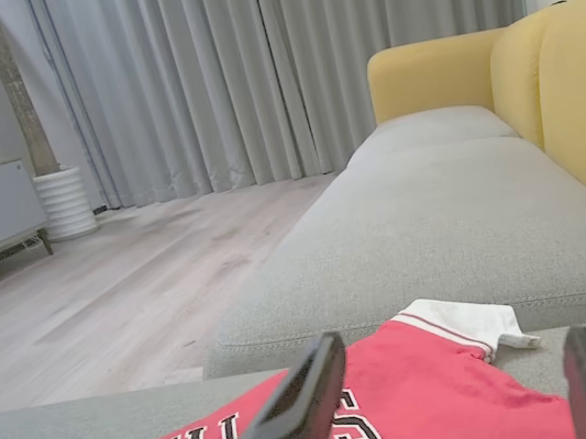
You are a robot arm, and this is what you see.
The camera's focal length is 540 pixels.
Prompt: How far into the scene is the spot at pixel 477,66, counting from the camera? Round it.
Response: 2.5 metres

Prompt: Less than 0.8 metres between the lens and the spot at pixel 269,321?
Response: yes

Prompt: the depth at the spot at pixel 24,184? Round it.
Response: 3.0 metres

Prompt: Give me the difference in range between the spot at pixel 23,136 and the spot at pixel 502,78, the first being farther. Round it.
Response: 1.5 metres

